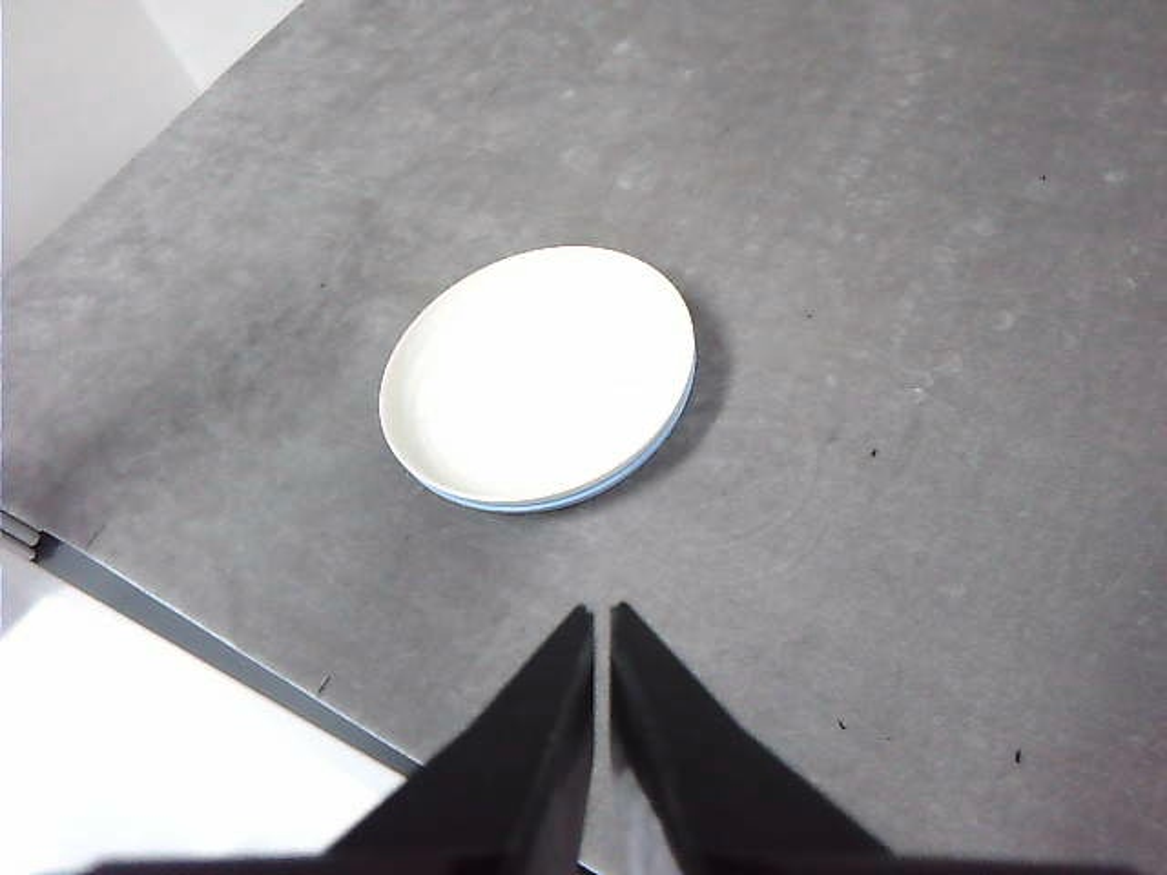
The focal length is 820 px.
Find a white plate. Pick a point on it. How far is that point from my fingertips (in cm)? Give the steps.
Where the fingertips would meet: at (604, 632), depth ~ 12.3 cm
White plate: at (533, 387), depth ~ 52.4 cm
Ahead = object depth - fingertip depth = 52.4 - 12.3 = 40.1 cm
Right of the fingertips ~ -4.2 cm
Down from the fingertips ~ -6.0 cm
Straight-line distance = sqrt(ahead**2 + right**2 + down**2) = sqrt(40.1**2 + (-4.2)**2 + (-6.0)**2) = 40.8 cm
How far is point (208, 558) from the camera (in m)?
0.520
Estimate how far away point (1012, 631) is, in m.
0.389
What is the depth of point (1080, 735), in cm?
35.9
